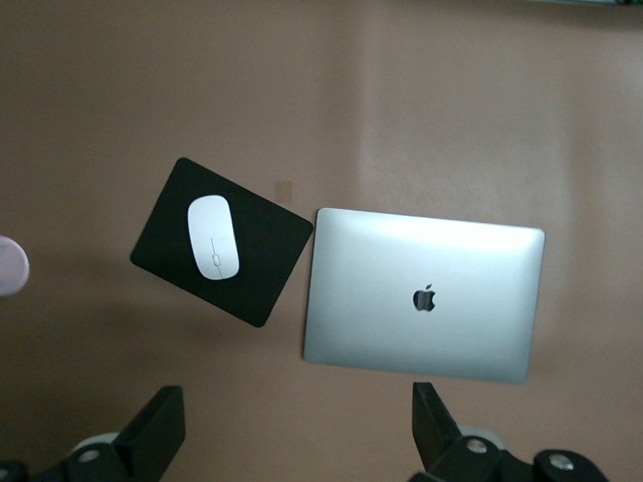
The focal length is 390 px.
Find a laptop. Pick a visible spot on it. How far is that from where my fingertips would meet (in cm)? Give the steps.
Where the fingertips would meet: pixel (300, 392), depth ≈ 16.4 cm
Laptop: pixel (414, 295), depth ≈ 52.1 cm
Forward = object depth - fingertip depth = 52.1 - 16.4 = 35.7 cm
Right of the fingertips ≈ 13.0 cm
Down from the fingertips ≈ 0.5 cm
Straight-line distance = √(forward² + right² + down²) = √(35.7² + 13.0² + 0.5²) = 38.0 cm
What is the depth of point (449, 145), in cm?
51.5
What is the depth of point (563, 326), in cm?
52.5
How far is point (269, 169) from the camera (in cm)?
52.1
